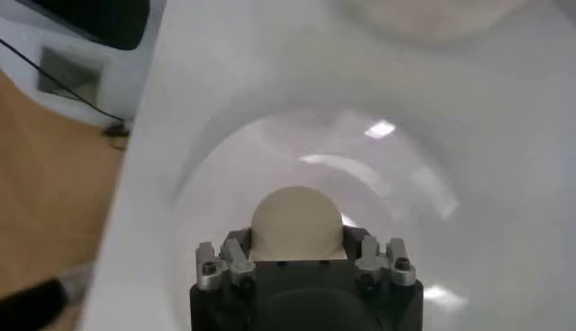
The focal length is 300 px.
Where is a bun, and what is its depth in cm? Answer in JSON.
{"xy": [297, 221], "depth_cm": 22.9}
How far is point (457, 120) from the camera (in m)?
0.350
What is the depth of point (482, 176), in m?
0.350
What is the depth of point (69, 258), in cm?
104.1
